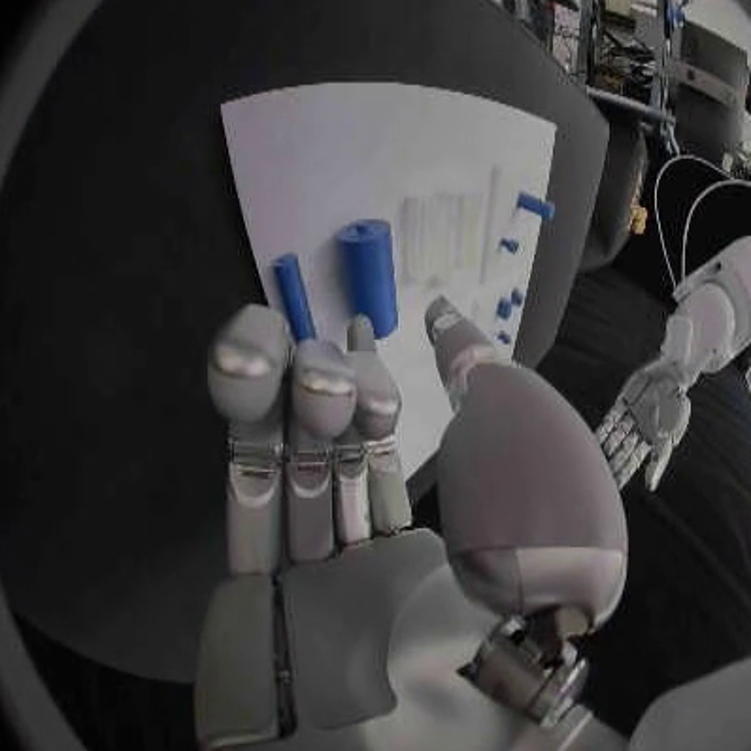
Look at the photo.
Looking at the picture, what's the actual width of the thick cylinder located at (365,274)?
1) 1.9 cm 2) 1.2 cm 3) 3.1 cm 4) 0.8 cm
3)
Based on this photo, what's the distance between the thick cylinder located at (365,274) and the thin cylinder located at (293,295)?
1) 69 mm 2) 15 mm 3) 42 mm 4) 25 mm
3)
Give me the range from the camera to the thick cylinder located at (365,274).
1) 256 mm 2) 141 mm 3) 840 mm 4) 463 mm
2)
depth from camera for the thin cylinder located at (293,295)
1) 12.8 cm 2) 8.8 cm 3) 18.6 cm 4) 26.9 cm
1)
